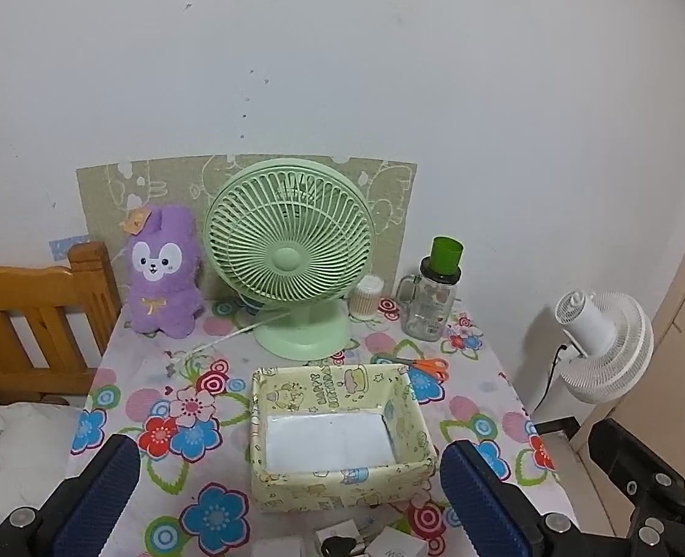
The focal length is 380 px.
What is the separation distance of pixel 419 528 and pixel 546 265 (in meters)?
0.708

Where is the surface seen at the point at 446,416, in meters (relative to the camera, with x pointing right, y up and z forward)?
(0.164, -0.204, 0.538)

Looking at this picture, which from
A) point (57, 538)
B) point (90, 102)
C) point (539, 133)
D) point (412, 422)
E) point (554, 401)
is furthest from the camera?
point (554, 401)

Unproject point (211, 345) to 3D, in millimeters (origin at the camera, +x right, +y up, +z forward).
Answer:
(-221, -111, 606)

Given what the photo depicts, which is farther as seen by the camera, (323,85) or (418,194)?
(418,194)

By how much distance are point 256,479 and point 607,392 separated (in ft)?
2.651

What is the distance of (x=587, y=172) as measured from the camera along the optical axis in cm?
72.3

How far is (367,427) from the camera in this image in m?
0.495

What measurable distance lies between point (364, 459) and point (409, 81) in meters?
0.583

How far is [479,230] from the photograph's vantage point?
0.758 metres

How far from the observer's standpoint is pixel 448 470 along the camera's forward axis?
106 millimetres

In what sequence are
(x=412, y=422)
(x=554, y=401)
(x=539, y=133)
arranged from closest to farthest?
(x=412, y=422), (x=539, y=133), (x=554, y=401)

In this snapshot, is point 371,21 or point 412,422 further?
point 371,21

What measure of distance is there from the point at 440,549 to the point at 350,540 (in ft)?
0.393

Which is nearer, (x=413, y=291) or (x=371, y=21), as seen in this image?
(x=371, y=21)

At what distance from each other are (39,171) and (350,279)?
574 mm

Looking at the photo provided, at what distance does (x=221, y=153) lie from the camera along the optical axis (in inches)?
22.64

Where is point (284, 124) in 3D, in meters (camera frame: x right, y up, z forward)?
(-0.085, 0.252, 0.574)

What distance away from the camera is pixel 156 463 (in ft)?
1.320

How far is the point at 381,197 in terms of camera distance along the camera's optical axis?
68.0 cm

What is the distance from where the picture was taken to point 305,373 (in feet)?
1.505

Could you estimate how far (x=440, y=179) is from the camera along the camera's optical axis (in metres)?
0.682

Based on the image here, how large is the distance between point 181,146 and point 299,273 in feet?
1.004
